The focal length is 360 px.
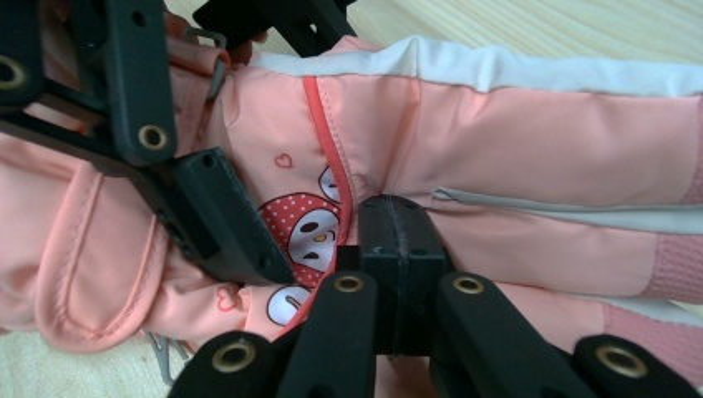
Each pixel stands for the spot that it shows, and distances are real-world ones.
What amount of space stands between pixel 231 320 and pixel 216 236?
0.086ft

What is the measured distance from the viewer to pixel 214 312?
114 millimetres

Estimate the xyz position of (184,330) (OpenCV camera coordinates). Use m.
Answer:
(-0.051, 0.041, 0.111)

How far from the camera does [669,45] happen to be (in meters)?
0.181

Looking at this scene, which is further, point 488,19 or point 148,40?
point 488,19

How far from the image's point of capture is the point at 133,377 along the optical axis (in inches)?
4.76

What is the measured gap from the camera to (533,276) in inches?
4.17

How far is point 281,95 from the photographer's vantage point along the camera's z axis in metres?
0.109

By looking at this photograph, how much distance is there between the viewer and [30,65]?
0.068 metres

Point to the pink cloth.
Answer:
(513, 141)

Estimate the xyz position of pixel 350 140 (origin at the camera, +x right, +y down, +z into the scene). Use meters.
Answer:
(0.000, -0.016, 0.099)

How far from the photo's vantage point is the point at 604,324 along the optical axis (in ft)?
0.322

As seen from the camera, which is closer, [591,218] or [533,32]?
[591,218]

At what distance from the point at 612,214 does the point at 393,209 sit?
57 mm

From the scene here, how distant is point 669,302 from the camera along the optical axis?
10.1 centimetres

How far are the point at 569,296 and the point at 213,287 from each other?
112 mm

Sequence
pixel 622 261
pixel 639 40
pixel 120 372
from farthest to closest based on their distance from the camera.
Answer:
pixel 639 40
pixel 120 372
pixel 622 261
